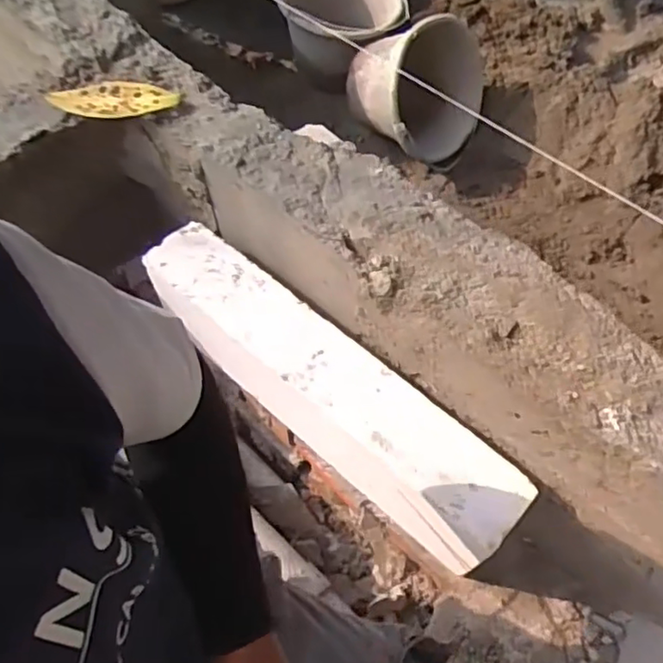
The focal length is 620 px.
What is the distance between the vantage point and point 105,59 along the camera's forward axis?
2.749 feet

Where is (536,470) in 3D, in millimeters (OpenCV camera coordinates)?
(236, 160, 713)

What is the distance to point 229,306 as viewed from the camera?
790 millimetres

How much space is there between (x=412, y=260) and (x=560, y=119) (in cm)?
79.5

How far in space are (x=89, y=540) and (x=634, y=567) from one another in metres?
0.64

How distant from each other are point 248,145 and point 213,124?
0.233ft

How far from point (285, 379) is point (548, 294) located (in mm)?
315

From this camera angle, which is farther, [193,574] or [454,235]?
[454,235]

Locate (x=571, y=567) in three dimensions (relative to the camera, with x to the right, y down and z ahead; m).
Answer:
(0.307, 0.303, 0.795)

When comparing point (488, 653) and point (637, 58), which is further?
point (637, 58)

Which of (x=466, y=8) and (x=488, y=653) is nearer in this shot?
(x=488, y=653)

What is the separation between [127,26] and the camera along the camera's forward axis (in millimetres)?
871

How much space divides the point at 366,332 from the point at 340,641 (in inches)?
13.69

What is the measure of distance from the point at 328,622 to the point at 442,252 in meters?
0.41

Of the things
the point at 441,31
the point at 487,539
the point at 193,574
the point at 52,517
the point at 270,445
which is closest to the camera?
the point at 52,517

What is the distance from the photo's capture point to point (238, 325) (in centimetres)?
77.6

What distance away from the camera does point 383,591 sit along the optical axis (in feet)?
2.83

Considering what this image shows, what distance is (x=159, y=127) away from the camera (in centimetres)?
81.3

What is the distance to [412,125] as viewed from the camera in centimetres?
126.0

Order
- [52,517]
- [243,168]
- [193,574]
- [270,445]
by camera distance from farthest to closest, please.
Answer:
[270,445]
[243,168]
[193,574]
[52,517]

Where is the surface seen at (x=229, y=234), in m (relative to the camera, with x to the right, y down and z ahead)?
(-0.139, -0.132, 0.845)

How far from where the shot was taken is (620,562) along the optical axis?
71.6 centimetres

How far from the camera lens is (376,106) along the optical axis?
4.131 ft
